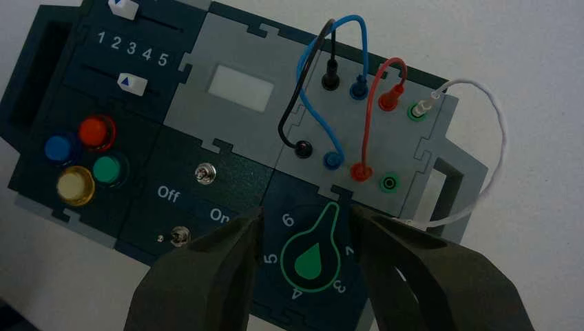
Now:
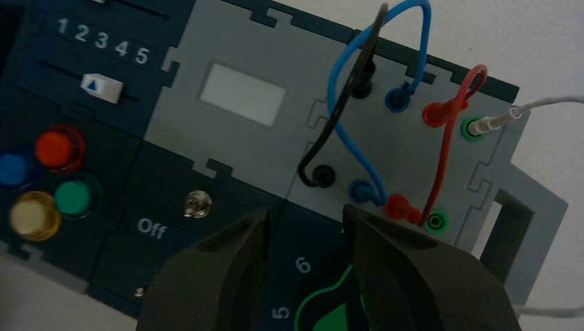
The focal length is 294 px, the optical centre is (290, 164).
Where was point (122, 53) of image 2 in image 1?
[147, 58]
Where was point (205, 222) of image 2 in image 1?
[211, 188]
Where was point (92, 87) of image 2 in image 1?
[126, 82]
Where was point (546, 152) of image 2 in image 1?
[491, 139]
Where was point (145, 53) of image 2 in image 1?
[165, 57]
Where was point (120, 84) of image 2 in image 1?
[146, 81]
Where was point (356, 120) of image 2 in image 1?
[328, 106]
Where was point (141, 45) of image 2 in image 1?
[162, 52]
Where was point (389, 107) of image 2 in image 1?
[353, 96]
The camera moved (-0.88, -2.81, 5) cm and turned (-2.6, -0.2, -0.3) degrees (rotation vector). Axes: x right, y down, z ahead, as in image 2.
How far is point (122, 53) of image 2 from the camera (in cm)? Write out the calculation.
Same point in image 1: (147, 58)
Lens distortion: small
Without the rotation = (147, 58) rotated by (2.6, 0.2, 0.3) degrees = (146, 42)
Parallax in x = 146 - 122 = 24 px
Pixels from centre = 146 - 290 = -144 px
Depth = (focal length * move right - pixels from centre * move ahead) / parallax = (294 * (-0.88) - (-144) * 5) / 24 = (-258.72 - (-720)) / 24 = 461.28 / 24 = 19.2 cm
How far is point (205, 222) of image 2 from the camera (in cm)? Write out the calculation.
Same point in image 1: (211, 188)
Lens distortion: small
Without the rotation = (211, 188) rotated by (2.6, 0.2, 0.3) degrees = (212, 174)
Parallax in y = 174 - 222 = -48 px
Pixels from centre = 174 - 164 = 10 px
Depth = (focal length * move down - pixels from centre * move ahead) / parallax = (294 * (-2.81) - 10 * 5) / (-48) = (-826.14 - 50) / (-48) = -876.14 / (-48) = 18.3 cm
